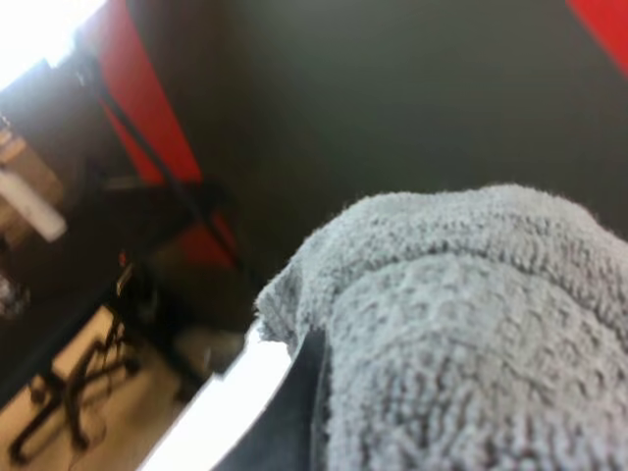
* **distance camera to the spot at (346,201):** 108 cm.
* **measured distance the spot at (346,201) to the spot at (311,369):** 100 cm.
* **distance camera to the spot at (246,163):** 118 cm.
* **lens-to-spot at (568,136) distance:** 75 cm.
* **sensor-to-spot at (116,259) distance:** 127 cm.
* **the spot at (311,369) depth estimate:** 9 cm.
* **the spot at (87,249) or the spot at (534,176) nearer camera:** The spot at (534,176).
